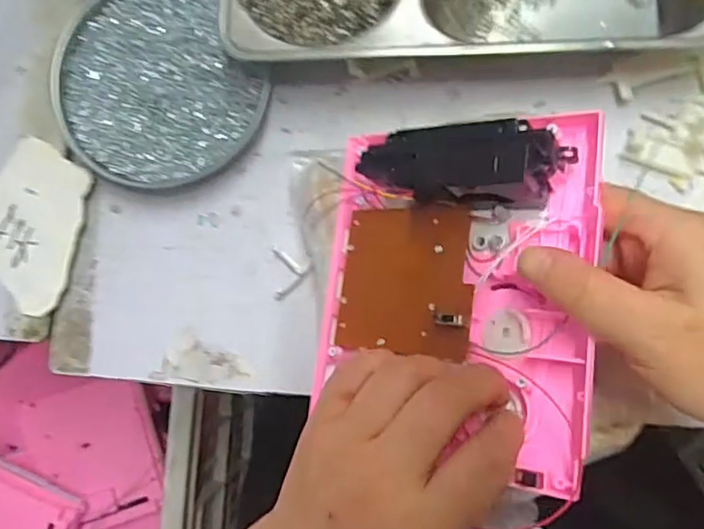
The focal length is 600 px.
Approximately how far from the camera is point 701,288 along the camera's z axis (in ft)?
0.723

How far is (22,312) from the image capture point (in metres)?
0.374

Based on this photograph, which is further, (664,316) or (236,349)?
(236,349)

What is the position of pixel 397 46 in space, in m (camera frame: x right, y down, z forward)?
(0.026, -0.126, 0.342)

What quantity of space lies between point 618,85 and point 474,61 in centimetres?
8.5

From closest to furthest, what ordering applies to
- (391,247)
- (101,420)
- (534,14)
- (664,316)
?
1. (664,316)
2. (391,247)
3. (534,14)
4. (101,420)

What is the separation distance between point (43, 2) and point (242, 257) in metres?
0.215

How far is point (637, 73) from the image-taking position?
0.353m

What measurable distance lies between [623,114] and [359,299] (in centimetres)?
19.6

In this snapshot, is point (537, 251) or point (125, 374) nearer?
point (537, 251)

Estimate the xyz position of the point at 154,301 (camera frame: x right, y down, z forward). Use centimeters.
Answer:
(-12.5, 2.3, 37.4)

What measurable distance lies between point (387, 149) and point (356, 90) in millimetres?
84

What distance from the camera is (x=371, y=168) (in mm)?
311

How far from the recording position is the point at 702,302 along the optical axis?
21.9 centimetres

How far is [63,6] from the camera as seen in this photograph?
0.383 meters

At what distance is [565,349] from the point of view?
0.849ft

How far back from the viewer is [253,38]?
0.340 metres

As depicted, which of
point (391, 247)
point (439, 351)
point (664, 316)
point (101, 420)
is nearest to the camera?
point (664, 316)

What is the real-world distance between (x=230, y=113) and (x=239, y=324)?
0.133 meters

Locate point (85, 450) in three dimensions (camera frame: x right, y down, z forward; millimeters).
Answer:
(-300, 209, 668)

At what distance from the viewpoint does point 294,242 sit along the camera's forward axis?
0.364 m

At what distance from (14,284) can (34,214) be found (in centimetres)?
4.6
